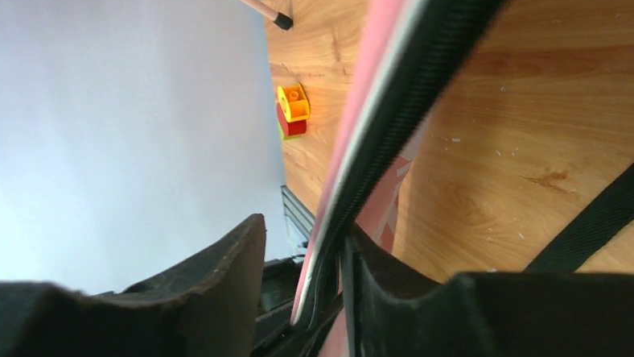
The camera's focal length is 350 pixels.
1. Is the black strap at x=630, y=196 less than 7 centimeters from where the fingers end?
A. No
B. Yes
A
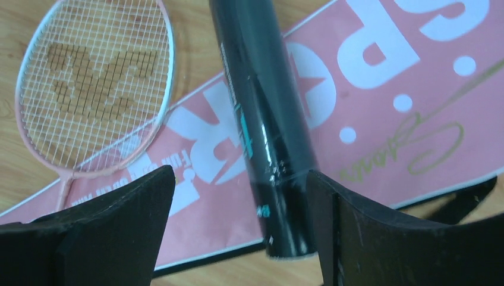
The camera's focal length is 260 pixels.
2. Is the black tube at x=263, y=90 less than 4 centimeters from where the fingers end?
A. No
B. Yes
A
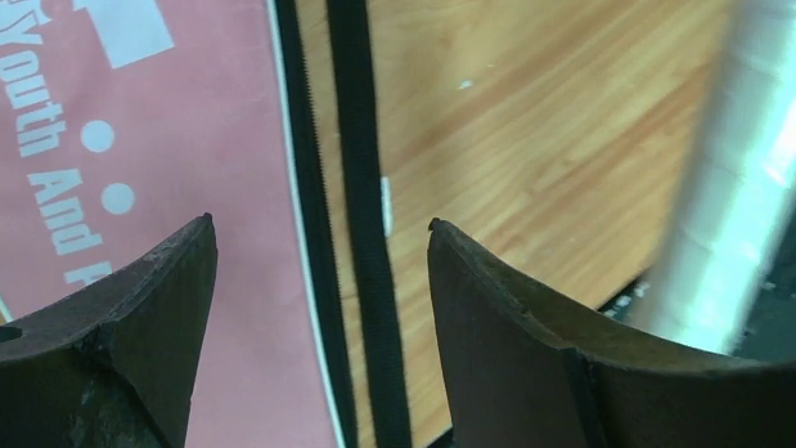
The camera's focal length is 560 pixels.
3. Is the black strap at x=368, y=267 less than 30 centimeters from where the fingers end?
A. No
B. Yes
B
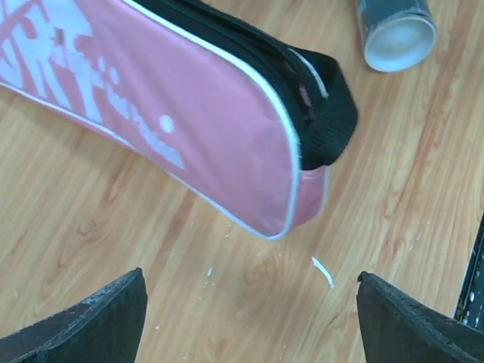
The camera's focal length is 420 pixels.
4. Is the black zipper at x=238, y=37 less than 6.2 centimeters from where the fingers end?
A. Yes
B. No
B
